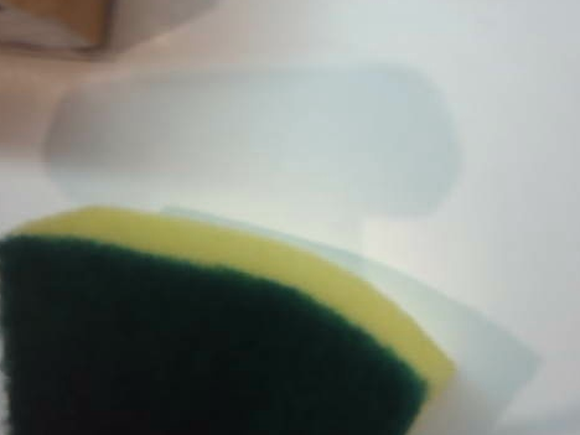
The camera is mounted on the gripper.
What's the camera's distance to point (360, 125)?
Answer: Approximately 9.9 centimetres
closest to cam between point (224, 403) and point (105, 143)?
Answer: Point (224, 403)
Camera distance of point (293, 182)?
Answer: Approximately 10.4 centimetres
